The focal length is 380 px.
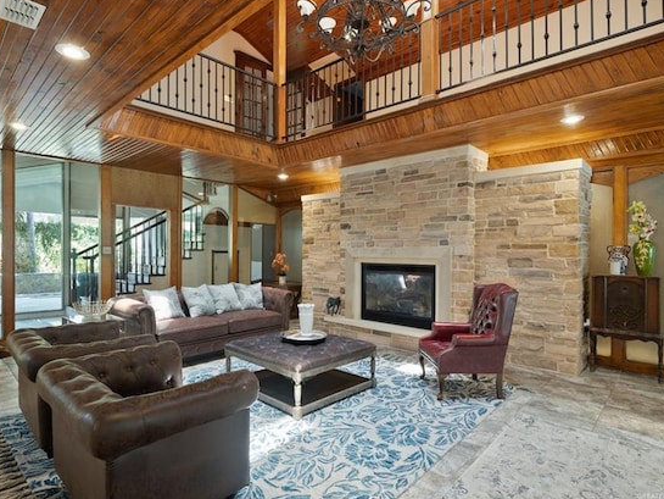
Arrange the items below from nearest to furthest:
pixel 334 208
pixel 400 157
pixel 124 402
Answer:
pixel 124 402
pixel 400 157
pixel 334 208

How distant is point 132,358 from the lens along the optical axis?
256cm

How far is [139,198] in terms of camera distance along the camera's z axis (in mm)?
6205

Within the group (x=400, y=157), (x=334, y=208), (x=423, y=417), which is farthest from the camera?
(x=334, y=208)

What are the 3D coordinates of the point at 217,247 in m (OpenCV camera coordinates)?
(-2.27, -0.05, 7.48)

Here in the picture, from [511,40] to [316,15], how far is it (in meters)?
3.33

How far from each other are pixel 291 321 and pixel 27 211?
469 cm

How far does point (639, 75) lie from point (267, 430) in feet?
13.3

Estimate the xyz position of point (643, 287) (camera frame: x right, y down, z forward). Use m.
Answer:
(3.37, 0.41, 4.30)

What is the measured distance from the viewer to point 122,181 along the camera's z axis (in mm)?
5997

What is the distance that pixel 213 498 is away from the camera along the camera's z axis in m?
1.96

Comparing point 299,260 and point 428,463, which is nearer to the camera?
point 428,463

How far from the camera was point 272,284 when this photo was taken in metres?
8.04

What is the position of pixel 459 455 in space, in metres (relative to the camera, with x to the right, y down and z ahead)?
(0.87, 1.42, 2.66)

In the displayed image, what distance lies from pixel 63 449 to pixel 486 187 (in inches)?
193

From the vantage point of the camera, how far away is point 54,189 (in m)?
6.08

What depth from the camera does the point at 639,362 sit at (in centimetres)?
458

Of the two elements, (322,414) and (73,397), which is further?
(322,414)

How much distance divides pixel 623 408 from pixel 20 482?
469cm

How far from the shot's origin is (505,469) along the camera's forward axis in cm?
253

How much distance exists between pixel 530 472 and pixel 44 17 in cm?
405

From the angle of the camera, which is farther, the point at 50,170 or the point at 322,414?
the point at 50,170

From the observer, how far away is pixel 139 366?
2.56 metres
